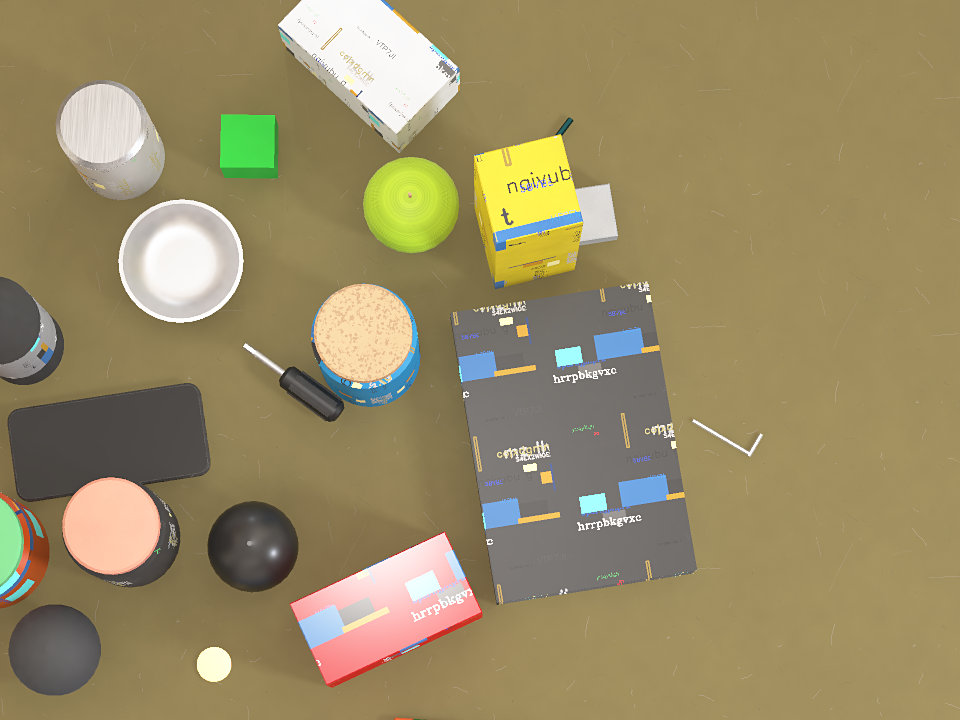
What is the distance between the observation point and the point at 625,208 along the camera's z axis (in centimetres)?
216.8

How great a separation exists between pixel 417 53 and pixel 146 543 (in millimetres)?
415

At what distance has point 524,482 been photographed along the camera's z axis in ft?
6.92

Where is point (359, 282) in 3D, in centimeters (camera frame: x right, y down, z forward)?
(-9.1, -5.8, 216.1)

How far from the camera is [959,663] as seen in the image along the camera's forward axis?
2.12 metres

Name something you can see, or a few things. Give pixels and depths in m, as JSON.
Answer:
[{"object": "jar", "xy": [121, 532], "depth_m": 2.009}, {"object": "ball", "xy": [54, 650], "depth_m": 2.058}]

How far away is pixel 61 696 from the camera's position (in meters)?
2.12

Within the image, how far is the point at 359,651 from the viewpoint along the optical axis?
2.05 metres

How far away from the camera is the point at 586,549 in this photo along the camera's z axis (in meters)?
2.10

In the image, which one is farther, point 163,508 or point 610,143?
point 610,143

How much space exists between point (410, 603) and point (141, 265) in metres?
0.34

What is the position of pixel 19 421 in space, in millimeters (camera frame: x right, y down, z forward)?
(-344, 46, 2139)

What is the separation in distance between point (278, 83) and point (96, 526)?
1.271 feet

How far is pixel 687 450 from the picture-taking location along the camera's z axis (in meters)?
2.14

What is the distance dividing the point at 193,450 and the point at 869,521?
507 mm

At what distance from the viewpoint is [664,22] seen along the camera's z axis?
218.8cm
